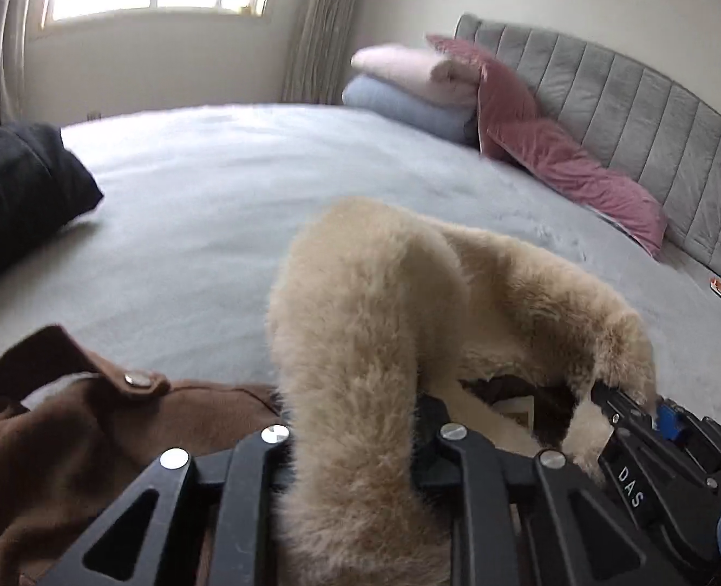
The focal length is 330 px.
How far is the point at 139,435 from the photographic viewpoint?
110 millimetres

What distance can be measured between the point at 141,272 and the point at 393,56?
118.7 centimetres

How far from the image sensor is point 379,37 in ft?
5.364

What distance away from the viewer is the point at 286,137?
62.5 cm

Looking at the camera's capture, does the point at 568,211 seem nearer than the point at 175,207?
No

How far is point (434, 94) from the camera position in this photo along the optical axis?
928 mm

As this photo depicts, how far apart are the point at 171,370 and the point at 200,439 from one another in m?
0.065

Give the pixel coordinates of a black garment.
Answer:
(0, 199)

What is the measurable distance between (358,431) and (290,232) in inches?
10.37

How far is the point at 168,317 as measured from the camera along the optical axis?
19.5 centimetres

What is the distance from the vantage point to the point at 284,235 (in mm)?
306

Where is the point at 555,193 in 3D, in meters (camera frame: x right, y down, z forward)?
(0.564, -0.285, 0.817)

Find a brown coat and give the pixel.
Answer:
(76, 432)

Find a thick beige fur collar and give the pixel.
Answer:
[368, 335]

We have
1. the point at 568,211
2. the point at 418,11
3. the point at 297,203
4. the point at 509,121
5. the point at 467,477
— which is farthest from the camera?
the point at 418,11

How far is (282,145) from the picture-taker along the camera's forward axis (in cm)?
57.0

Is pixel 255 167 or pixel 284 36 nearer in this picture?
pixel 255 167

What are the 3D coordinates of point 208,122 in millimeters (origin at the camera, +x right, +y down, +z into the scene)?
(-366, -408, 668)

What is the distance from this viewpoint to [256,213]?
0.333 metres

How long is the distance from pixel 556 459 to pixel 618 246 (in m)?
0.768
